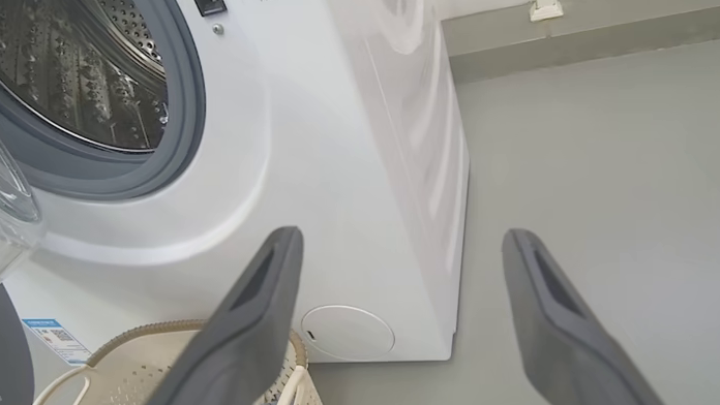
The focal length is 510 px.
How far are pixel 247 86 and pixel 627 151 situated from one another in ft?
2.166

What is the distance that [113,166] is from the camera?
54.9 centimetres

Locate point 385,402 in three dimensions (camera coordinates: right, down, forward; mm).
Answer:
(28, 235, 600)

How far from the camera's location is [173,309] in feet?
2.041

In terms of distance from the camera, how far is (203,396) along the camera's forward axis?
0.071 m

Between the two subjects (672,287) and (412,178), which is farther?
(672,287)

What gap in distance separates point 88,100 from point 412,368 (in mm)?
557

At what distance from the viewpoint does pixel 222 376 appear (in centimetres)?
7.4

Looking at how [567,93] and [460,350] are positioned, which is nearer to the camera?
[460,350]

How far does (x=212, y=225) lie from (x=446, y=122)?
14.28 inches

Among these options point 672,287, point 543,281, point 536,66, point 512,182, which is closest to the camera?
point 543,281

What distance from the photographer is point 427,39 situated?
656 millimetres

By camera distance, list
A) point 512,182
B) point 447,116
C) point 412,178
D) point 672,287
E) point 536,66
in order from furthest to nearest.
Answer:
point 536,66
point 512,182
point 447,116
point 672,287
point 412,178

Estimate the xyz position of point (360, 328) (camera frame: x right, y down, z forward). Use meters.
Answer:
(-0.001, 0.141, 0.574)

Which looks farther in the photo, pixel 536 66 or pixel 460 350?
pixel 536 66

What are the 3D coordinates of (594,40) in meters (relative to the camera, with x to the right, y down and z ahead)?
(0.501, -0.349, 1.069)

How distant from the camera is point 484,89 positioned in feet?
3.734

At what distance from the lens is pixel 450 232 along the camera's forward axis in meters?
0.667

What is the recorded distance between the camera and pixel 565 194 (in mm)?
784

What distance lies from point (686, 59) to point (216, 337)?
116.5 centimetres

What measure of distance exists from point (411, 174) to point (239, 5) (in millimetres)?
222

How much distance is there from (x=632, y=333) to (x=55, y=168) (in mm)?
658

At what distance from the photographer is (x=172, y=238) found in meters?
0.565
